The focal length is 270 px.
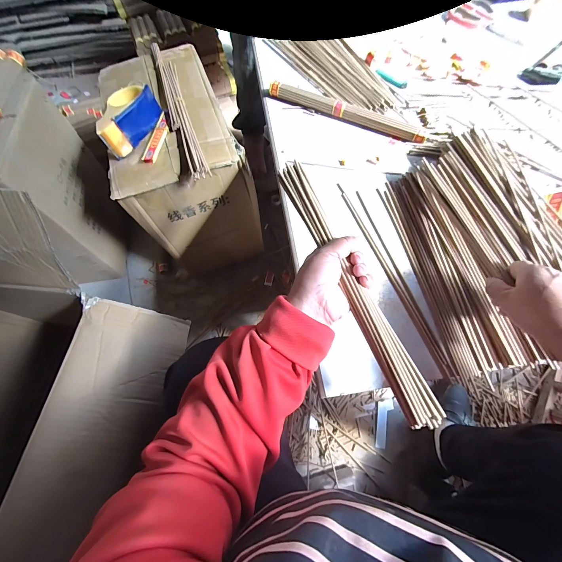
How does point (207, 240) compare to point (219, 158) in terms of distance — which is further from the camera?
point (207, 240)

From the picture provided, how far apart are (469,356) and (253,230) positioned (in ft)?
1.931

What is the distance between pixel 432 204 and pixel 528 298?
0.208 metres

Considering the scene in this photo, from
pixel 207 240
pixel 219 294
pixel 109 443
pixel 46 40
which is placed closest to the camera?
pixel 109 443

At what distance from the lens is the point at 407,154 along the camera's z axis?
49.0 cm

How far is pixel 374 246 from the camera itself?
421 mm

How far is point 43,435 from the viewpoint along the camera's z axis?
352mm

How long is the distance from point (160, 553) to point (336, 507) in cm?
11.5

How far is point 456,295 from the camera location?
0.381 m

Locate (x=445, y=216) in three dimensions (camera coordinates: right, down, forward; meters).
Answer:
(0.252, -0.099, 0.419)

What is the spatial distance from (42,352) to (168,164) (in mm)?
575

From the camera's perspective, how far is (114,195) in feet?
1.741

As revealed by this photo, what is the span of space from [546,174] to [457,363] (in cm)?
37.3

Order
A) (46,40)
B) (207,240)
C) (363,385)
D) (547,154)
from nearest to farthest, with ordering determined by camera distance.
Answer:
1. (363,385)
2. (547,154)
3. (207,240)
4. (46,40)

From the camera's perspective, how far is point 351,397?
2.414 ft

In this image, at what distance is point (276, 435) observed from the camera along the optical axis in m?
0.258

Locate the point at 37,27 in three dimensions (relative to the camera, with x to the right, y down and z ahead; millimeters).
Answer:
(-1024, -1067, 1149)

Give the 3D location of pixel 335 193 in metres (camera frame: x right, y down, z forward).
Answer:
(0.093, -0.148, 0.462)

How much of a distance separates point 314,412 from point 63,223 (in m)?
0.784

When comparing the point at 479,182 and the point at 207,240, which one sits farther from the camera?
the point at 207,240

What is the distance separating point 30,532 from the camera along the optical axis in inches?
12.97

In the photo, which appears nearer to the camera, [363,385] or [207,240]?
[363,385]

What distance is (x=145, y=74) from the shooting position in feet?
2.139
